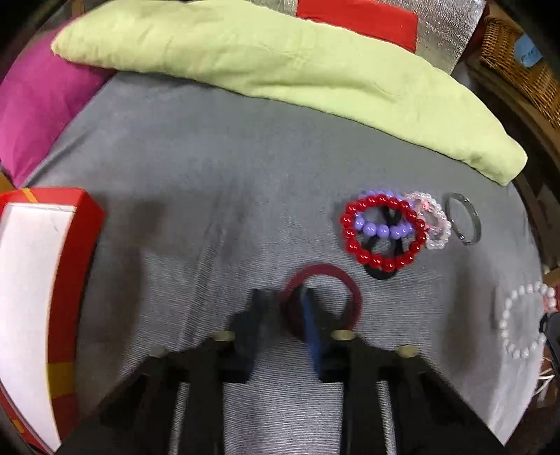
Is the spot at pixel column 329, row 252 at less than 30 centimetres from the camera?
(A) Yes
(B) No
(A) Yes
In three-dimensional space, how far apart are the spot at pixel column 190, row 135 and the spot at pixel column 340, row 150?
(A) 58.0 centimetres
(B) 28.6 centimetres
(C) 14.1 centimetres
(C) 14.1 centimetres
Taking depth into account, what's the distance between the spot at pixel column 329, row 252 and the spot at pixel column 200, row 334?
(A) 16.2 centimetres
(B) 9.4 centimetres
(B) 9.4 centimetres
Compute the depth of the spot at pixel column 200, row 334 in camera coordinates.
(A) 10.5 centimetres
(B) 16.9 centimetres
(C) 6.6 centimetres
(A) 10.5 centimetres
Given the spot at pixel column 147, row 323 and the spot at pixel column 340, row 150, return the one closer to the camera.
(A) the spot at pixel column 147, row 323
(B) the spot at pixel column 340, row 150
(A) the spot at pixel column 147, row 323
Guess how far the spot at pixel column 190, row 135 is from the lens.
(A) 77.0 centimetres
(B) 163.8 centimetres
(C) 36.2 centimetres
(D) 17.0 centimetres
(D) 17.0 centimetres
